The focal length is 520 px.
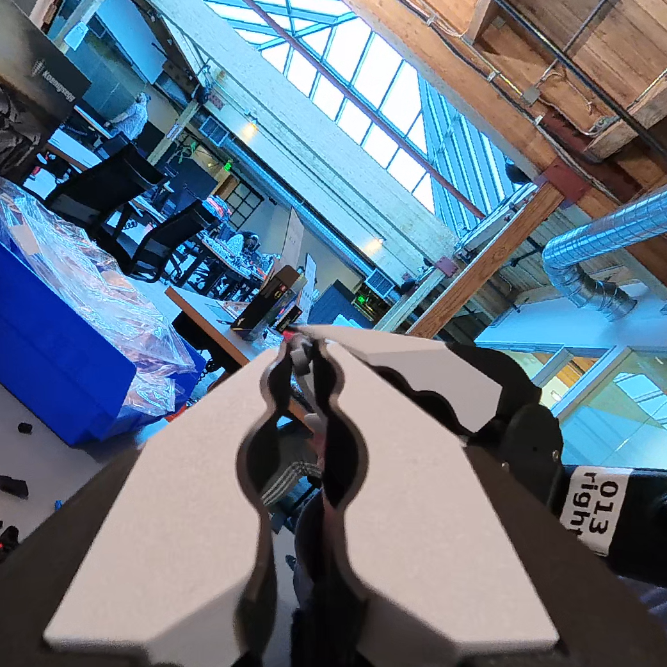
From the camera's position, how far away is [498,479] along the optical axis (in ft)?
0.283

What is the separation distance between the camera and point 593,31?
12.186 ft

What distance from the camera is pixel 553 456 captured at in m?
0.243

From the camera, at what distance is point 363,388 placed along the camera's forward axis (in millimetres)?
111

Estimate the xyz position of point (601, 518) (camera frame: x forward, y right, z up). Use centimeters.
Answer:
(21.8, 11.5, -8.3)

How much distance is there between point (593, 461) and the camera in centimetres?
396.3

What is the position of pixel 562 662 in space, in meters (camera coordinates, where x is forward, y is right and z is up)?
(0.058, 0.027, -0.040)

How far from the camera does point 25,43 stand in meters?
0.530

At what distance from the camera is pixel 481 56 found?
4.188 m

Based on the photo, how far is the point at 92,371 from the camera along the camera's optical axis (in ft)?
1.423

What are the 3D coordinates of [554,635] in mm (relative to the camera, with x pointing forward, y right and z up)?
(61, 27, -38)

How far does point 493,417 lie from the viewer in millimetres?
223
